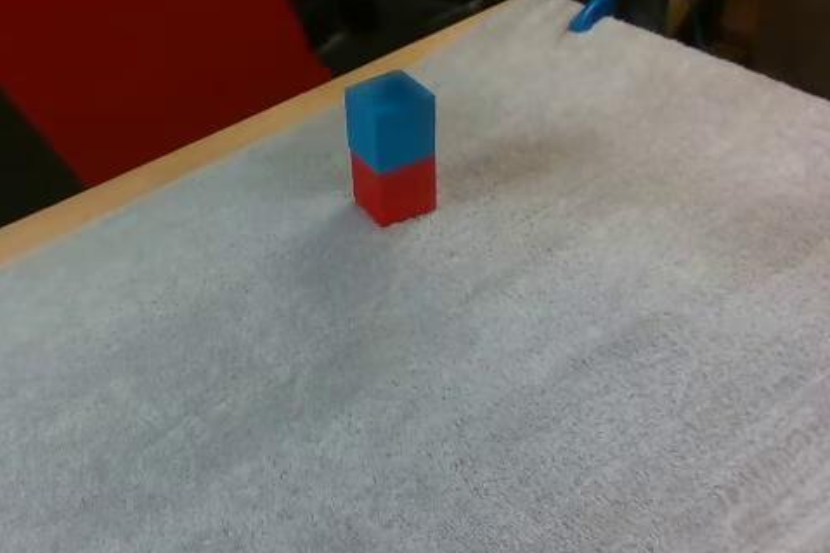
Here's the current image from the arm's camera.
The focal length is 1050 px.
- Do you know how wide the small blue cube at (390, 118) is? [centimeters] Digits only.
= 5.0
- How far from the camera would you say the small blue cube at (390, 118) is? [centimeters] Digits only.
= 58.5
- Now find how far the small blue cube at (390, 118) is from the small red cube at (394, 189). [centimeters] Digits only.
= 4.6
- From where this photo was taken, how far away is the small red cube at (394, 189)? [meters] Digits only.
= 0.615
